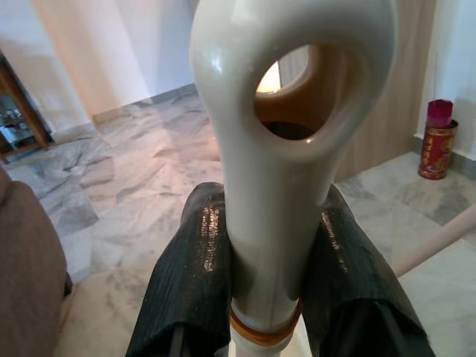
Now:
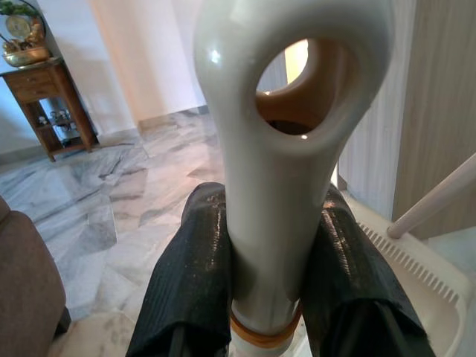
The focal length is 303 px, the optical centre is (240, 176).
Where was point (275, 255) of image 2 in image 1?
on the gripper
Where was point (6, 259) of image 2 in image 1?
[17, 222]
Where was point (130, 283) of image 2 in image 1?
[121, 246]
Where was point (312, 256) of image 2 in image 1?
on the gripper
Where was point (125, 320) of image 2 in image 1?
[124, 273]
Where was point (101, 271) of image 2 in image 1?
[90, 243]
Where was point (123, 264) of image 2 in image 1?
[110, 234]
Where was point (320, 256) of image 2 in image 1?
on the gripper
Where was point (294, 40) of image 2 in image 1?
on the gripper
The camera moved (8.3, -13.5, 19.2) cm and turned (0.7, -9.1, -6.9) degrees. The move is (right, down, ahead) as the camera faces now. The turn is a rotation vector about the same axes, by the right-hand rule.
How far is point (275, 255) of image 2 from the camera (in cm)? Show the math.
In image 1: it moves with the camera, so can't triangulate
Depth by eye ≈ 6.5 cm
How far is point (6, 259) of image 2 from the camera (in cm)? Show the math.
In image 1: (17, 222)
Lens distortion: small
With the camera's turn undone = (17, 222) rotated by (-0.7, 9.1, 6.9) degrees = (80, 199)
Disparity in x = 80 - 6 = 74 px
Pixels from centre = 80 - 240 = -160 px
Depth = (focal length * move right - pixels from centre * move ahead) / disparity = (303 * 8.3 - (-160) * 19.2) / 74 = (2514.9 - (-3072)) / 74 = 5586.9 / 74 = 75.5 cm
